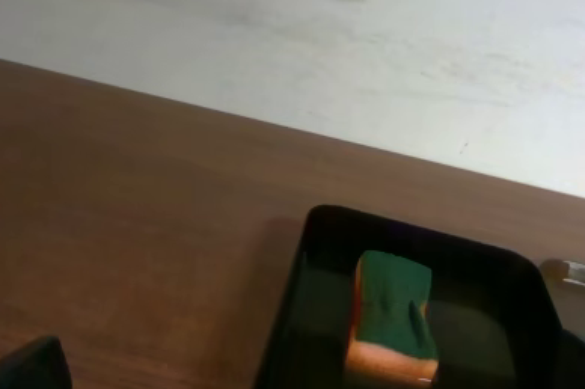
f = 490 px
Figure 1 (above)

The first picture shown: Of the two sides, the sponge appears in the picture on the right.
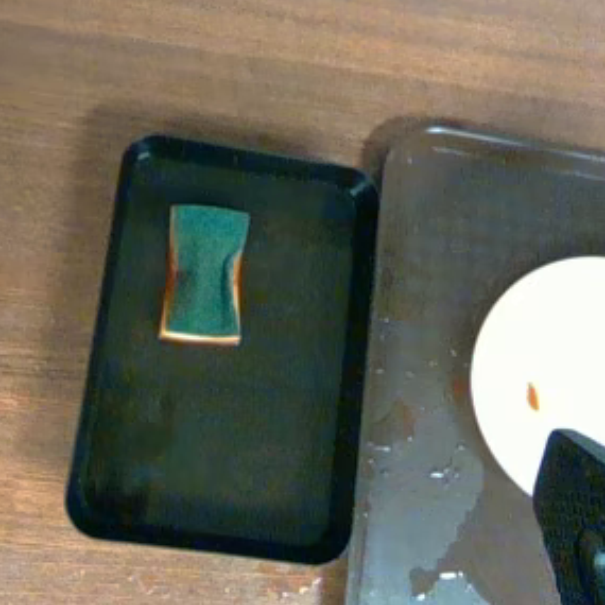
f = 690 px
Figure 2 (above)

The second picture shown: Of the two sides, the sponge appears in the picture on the left.
